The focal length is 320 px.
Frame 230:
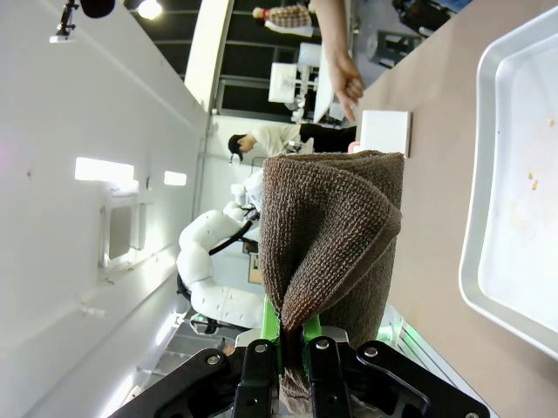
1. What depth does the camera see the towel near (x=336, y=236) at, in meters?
0.12 meters
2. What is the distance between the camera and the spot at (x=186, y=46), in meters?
4.97 meters
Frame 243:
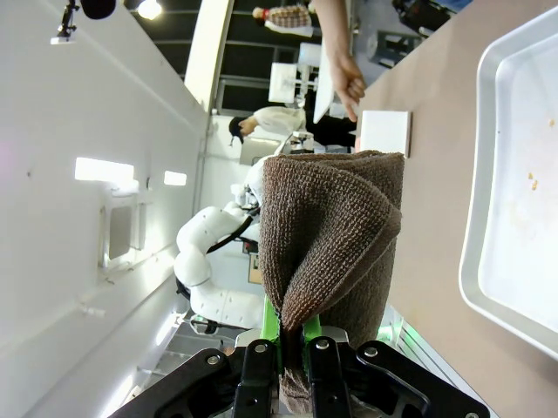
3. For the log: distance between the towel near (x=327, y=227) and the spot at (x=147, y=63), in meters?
3.61 meters
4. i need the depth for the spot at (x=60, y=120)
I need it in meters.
1.79 meters
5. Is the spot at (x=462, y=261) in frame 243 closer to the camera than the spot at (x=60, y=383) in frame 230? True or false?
true
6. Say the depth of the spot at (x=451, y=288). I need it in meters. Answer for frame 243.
0.45 meters
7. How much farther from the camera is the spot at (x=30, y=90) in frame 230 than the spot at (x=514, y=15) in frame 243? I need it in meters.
1.13 meters
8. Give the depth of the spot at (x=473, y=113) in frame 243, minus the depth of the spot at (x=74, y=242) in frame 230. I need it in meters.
-1.70 meters
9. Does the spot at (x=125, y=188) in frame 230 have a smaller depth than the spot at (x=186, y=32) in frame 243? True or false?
true
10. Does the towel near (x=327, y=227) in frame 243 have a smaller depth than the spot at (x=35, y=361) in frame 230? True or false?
true
